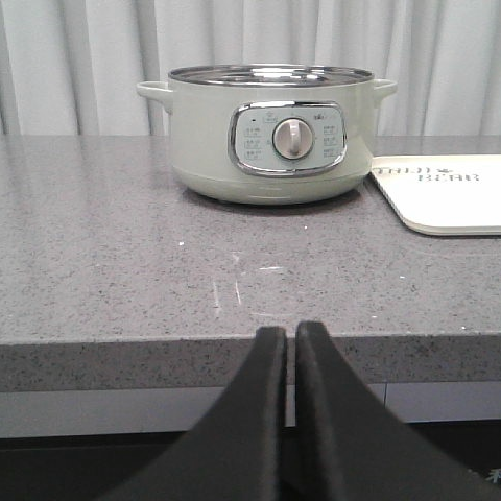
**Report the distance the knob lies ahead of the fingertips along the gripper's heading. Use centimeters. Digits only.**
39.6

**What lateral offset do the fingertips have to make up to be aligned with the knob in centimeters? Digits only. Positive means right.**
1.3

